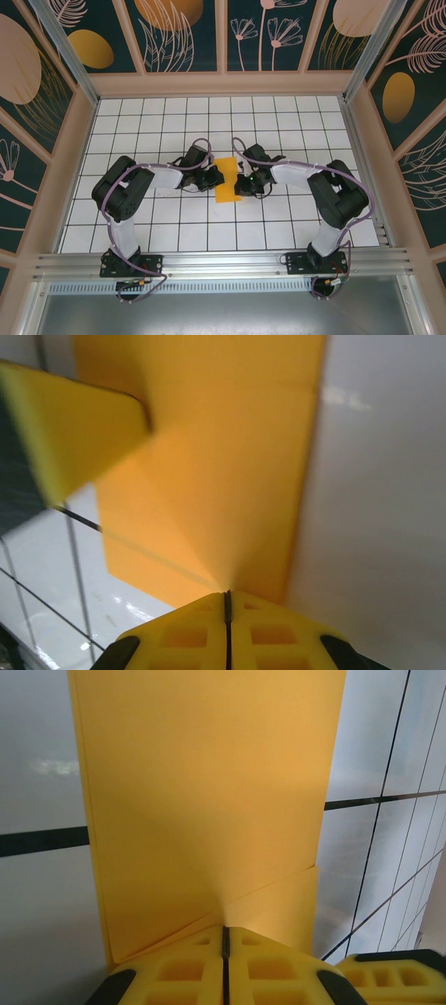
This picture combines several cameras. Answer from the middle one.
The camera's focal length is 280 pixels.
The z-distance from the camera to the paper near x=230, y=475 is 8.7cm.
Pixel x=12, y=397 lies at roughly 6.1cm from the camera.
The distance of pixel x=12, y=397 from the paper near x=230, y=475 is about 5.8cm.
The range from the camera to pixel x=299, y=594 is 8.9cm.
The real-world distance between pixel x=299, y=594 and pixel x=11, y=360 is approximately 16.3cm.
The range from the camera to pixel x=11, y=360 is 12.9cm.
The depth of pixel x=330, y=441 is 6.9cm.
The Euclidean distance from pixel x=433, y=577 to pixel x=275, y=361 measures 6.6cm.
